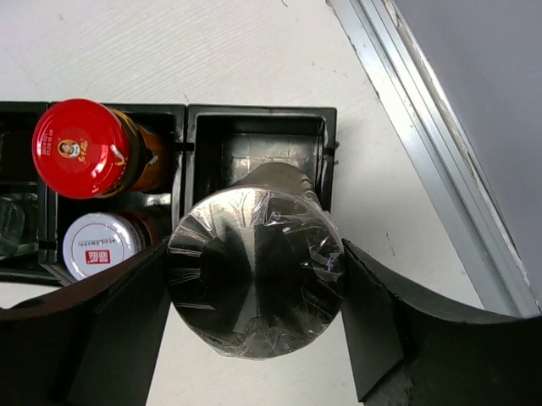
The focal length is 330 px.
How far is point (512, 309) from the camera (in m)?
0.34
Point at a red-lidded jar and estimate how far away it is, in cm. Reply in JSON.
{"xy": [91, 152], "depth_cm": 21.4}
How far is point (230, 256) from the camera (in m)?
0.12
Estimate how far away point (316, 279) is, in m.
0.12
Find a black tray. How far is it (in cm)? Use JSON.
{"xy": [230, 139], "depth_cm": 33.9}
